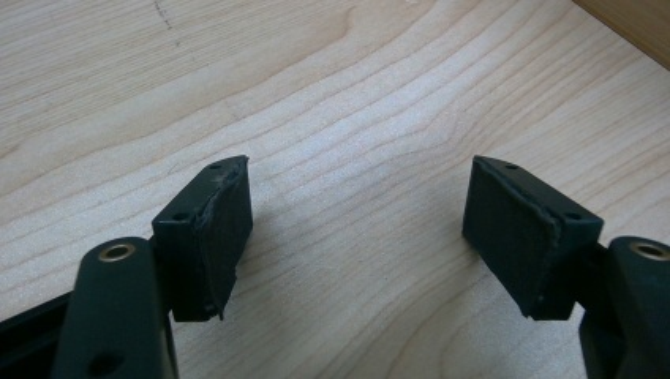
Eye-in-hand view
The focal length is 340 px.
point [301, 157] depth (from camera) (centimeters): 11.5
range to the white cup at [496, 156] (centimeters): White cup not visible
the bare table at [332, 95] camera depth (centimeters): 12.6
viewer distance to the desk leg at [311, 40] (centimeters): Not found
